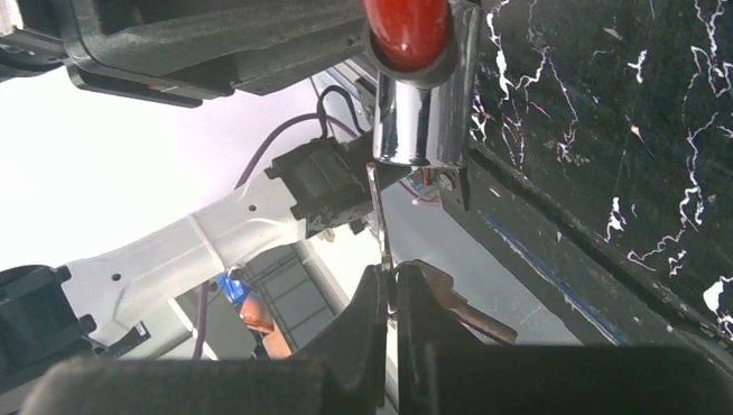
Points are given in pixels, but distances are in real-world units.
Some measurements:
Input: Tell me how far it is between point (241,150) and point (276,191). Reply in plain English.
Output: Best guess: 14.8 inches.
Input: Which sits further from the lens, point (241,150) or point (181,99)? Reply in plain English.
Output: Point (241,150), it's more distant.
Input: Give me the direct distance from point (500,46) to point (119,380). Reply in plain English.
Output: I'd say 11.3 inches.
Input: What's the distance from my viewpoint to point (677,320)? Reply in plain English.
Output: It's about 11.0 inches away.
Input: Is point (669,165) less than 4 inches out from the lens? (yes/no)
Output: No.
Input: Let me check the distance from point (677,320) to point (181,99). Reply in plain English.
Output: It comes to 11.6 inches.
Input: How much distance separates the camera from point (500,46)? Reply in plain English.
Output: Close to 11.1 inches.
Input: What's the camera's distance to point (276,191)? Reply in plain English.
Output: Approximately 17.9 inches.
